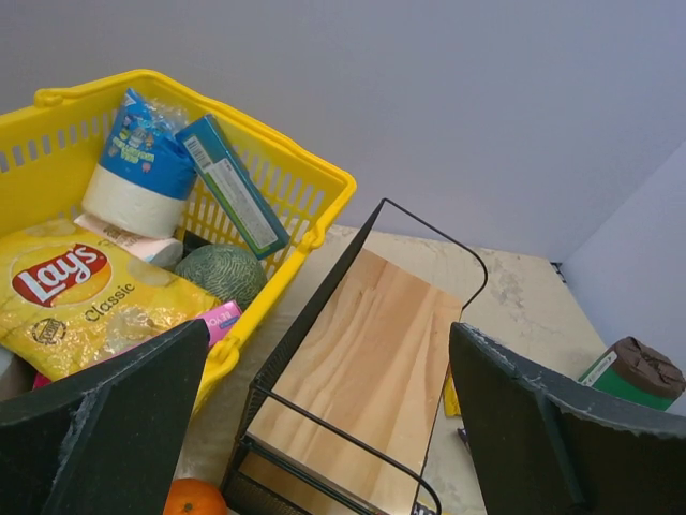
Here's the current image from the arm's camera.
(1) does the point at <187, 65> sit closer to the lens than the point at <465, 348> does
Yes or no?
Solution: No.
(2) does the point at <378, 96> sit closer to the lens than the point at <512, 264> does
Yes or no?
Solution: Yes.
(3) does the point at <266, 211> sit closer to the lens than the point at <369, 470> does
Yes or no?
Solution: No.
